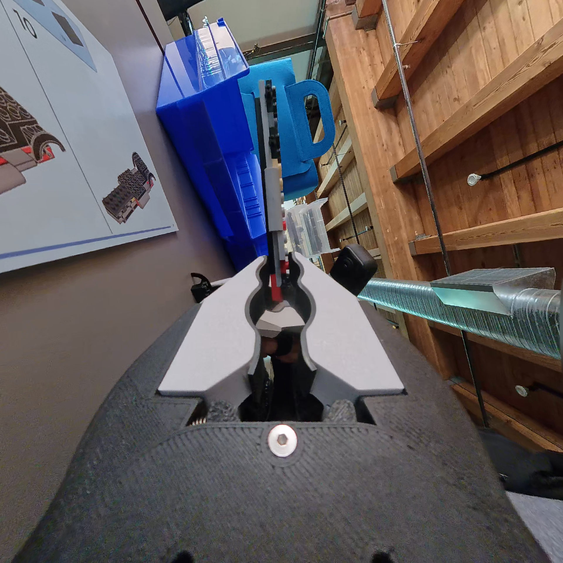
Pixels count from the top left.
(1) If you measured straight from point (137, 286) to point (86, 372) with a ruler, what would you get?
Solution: 5.3 centimetres.
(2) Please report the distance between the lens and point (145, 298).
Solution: 12.9 centimetres.
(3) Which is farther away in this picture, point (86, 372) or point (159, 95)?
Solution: Point (159, 95).
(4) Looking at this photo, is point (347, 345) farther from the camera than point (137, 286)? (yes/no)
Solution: No.
